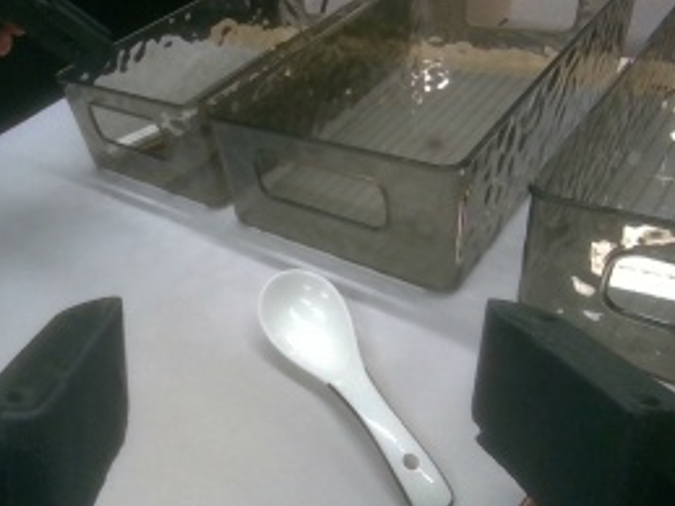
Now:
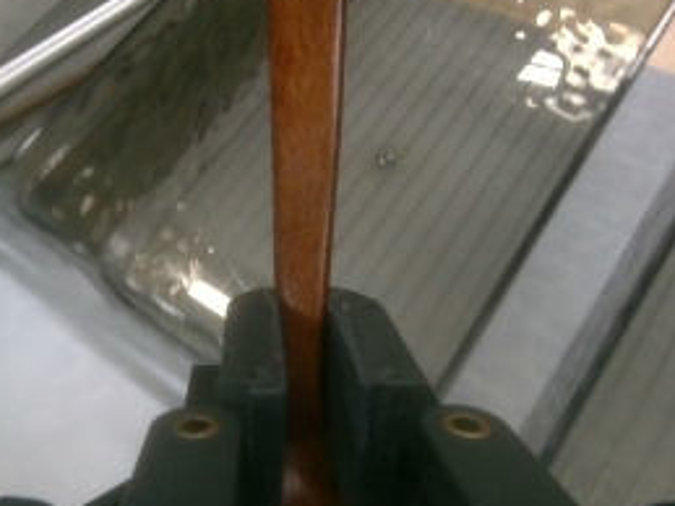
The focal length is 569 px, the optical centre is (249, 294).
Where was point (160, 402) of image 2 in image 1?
[279, 271]
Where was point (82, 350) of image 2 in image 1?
[220, 251]
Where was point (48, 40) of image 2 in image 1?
hidden
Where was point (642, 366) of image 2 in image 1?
hidden
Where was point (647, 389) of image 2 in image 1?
hidden
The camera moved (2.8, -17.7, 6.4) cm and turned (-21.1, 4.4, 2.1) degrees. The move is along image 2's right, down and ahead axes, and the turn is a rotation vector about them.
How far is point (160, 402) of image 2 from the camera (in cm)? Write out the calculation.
In image 1: (279, 271)
Lens distortion: small
Without the rotation = (279, 271) rotated by (21.1, -4.4, -2.1) degrees = (230, 47)
Disparity in y = 47 - 402 = -355 px
Pixels from centre = 47 - 294 = -247 px
Depth = (focal length · move down - pixels from centre · move ahead) / disparity = (569 · (-17.7) - (-247) · 6.4) / (-355) = (-10071.3 - (-1580.8)) / (-355) = -8490.5 / (-355) = 23.9 cm
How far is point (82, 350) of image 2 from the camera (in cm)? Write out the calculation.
In image 1: (220, 251)
Lens distortion: small
Without the rotation = (220, 251) rotated by (21.1, -4.4, -2.1) degrees = (164, 24)
Disparity in y = 24 - 350 = -326 px
Pixels from centre = 24 - 294 = -270 px
Depth = (focal length · move down - pixels from centre · move ahead) / disparity = (569 · (-17.7) - (-270) · 6.4) / (-326) = (-10071.3 - (-1728)) / (-326) = -8343.3 / (-326) = 25.6 cm
